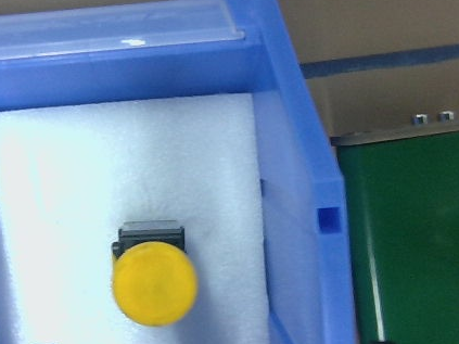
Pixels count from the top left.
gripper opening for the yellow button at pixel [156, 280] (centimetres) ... 3.7
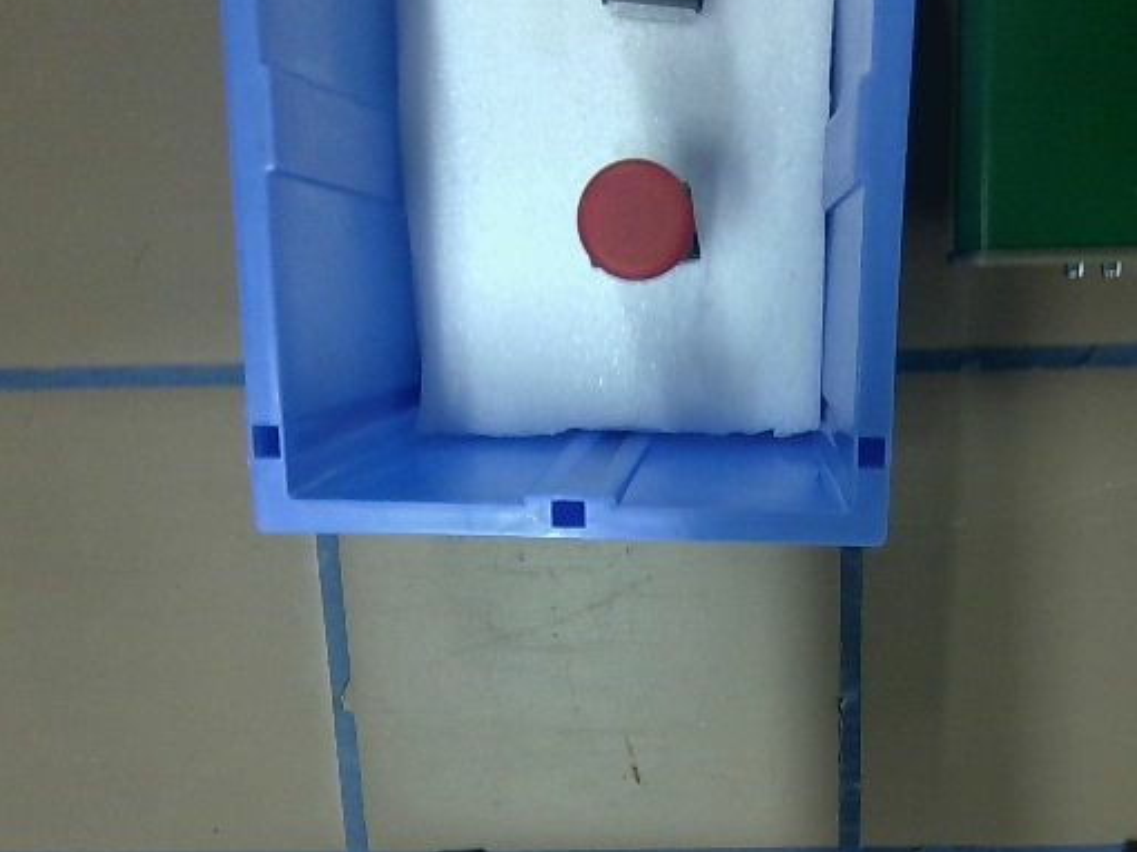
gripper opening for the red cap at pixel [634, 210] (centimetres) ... 3.7
